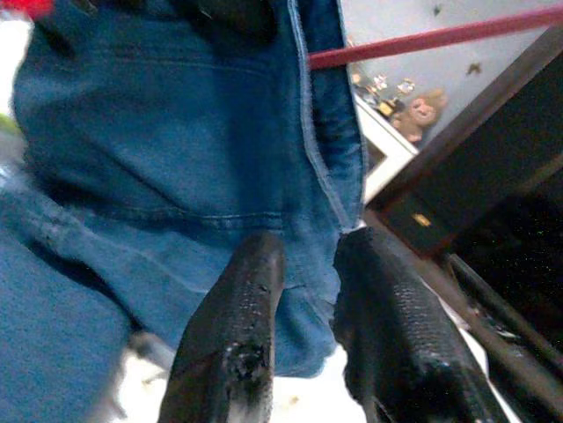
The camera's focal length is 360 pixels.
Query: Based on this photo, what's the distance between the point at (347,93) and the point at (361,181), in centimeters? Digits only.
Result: 4.5
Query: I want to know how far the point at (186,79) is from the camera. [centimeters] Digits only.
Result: 19.0
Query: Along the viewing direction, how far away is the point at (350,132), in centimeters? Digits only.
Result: 17.7
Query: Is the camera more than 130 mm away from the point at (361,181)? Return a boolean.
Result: true
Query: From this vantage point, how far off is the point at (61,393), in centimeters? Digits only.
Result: 17.1
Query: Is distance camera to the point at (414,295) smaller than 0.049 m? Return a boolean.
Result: false
